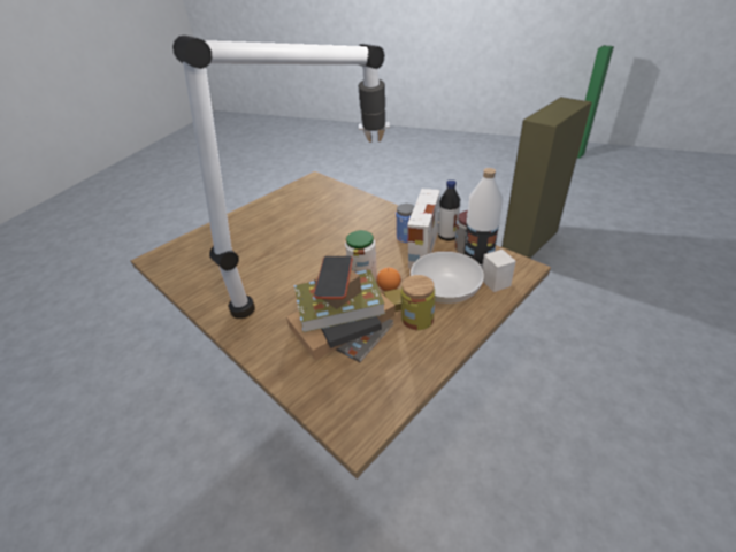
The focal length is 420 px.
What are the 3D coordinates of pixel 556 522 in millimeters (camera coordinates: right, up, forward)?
(616, -808, 1389)

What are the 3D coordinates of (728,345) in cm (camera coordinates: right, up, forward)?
(160.5, -31.0, 188.9)

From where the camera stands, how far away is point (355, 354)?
3.379 ft

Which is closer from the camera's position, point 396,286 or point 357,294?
point 357,294

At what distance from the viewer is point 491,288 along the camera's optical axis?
3.904ft

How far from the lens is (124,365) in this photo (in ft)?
6.66

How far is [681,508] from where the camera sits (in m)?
1.40

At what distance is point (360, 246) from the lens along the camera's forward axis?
3.769 feet

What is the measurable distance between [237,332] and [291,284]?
8.76 inches

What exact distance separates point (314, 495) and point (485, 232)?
3.573ft

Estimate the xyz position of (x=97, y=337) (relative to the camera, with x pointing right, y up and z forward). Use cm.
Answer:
(-139.4, -31.7, 218.4)

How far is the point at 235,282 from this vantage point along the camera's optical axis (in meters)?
1.10

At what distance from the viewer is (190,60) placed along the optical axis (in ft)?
2.61

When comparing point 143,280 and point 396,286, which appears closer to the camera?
point 396,286

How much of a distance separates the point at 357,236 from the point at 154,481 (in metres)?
1.23

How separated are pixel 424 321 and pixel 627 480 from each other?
1047 mm

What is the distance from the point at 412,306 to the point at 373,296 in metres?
0.10

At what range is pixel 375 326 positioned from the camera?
3.331 feet

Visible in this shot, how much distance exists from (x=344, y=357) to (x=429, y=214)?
0.48 m

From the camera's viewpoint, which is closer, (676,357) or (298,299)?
(298,299)

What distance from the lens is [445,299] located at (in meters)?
1.10

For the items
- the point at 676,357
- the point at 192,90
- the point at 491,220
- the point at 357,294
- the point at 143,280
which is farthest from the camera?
the point at 143,280

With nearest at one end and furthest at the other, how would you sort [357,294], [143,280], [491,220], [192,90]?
[192,90], [357,294], [491,220], [143,280]
